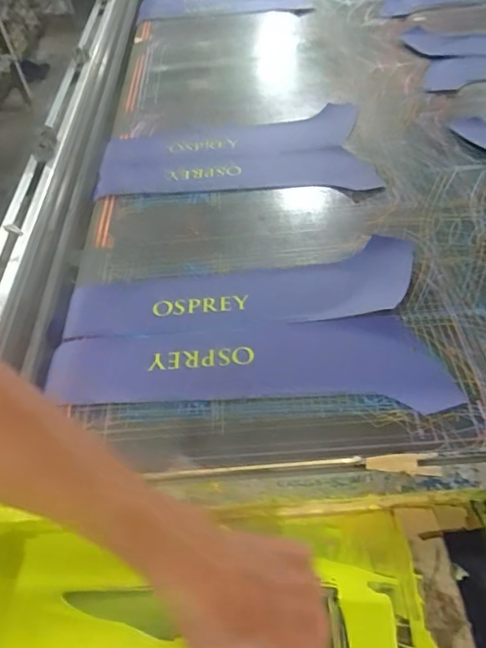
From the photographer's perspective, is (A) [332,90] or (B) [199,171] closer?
(B) [199,171]

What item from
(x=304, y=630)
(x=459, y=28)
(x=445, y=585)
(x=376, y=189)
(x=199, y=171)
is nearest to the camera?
(x=304, y=630)

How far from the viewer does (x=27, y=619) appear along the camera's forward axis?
1.408 feet

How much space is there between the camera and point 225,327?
62.8cm

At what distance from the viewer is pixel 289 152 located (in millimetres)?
853

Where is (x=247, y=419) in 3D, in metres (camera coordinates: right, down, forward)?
(0.005, 0.105, 0.545)

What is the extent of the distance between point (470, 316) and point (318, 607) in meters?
0.42

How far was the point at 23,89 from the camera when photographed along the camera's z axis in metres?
2.44

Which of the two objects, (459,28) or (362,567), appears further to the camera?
(459,28)

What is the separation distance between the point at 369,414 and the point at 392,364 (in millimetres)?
70

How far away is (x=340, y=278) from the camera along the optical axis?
0.66m

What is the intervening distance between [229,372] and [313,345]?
0.11 metres

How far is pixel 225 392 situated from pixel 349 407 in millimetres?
140

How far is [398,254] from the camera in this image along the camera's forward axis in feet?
2.21

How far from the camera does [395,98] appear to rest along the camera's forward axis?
0.94 metres

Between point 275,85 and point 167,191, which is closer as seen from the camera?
point 167,191

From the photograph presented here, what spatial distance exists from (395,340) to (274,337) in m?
0.14

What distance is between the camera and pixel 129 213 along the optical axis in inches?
30.91

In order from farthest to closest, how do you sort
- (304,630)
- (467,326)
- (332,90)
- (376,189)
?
(332,90) → (376,189) → (467,326) → (304,630)

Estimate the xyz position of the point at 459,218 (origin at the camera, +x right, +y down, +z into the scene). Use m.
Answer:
(0.311, -0.152, 0.711)

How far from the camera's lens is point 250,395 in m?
0.57

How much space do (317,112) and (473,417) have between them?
25.88 inches

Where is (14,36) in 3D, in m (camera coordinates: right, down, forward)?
(-1.028, -1.294, 2.227)
